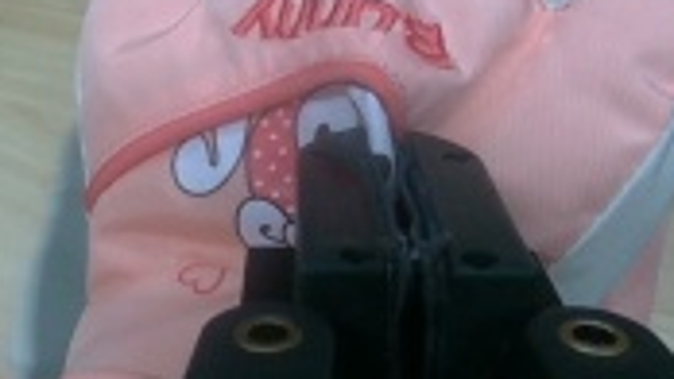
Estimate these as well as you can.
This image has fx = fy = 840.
### distance camera point (276, 276)
0.093 m.

### Range to point (40, 272)?
0.281 m.

### What is the distance between the camera and point (63, 40)?
0.342 m.

### What's the spatial distance between point (346, 179) and point (311, 334)?
0.029 m.

### What's the range from the camera to point (338, 83)?
0.126 m.

